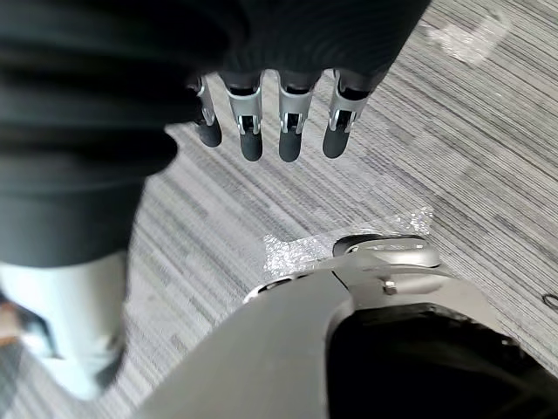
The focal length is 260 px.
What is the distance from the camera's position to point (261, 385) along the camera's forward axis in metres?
0.068

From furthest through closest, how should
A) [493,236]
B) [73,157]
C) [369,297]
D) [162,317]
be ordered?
[162,317] > [493,236] > [369,297] > [73,157]

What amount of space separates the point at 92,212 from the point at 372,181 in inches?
22.12

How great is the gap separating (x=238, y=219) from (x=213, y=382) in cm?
57.7

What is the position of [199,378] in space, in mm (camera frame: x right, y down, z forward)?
(-21, 46, 76)

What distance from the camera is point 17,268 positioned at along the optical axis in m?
0.076

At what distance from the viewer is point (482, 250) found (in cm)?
50.5

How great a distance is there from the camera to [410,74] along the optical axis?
1.844 ft

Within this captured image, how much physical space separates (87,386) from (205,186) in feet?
1.959

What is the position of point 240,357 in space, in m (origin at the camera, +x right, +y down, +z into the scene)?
(-0.010, 0.041, 0.079)

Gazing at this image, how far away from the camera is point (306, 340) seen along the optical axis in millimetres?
79

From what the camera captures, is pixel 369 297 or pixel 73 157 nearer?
pixel 73 157

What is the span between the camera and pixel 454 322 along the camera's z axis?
0.107 metres

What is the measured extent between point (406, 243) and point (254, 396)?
51.6 centimetres

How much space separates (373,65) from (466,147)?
592mm

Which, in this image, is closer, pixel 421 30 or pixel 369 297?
pixel 369 297

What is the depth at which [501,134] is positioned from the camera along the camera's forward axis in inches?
20.28

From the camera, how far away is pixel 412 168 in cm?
54.3

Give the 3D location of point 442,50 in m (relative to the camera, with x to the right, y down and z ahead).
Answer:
(0.359, -0.357, 0.551)

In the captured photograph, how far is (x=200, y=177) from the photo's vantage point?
683 millimetres

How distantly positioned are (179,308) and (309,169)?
1.593 ft

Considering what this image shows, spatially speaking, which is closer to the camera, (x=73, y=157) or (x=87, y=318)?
(x=73, y=157)

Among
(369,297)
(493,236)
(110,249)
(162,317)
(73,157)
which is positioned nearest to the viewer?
(73,157)
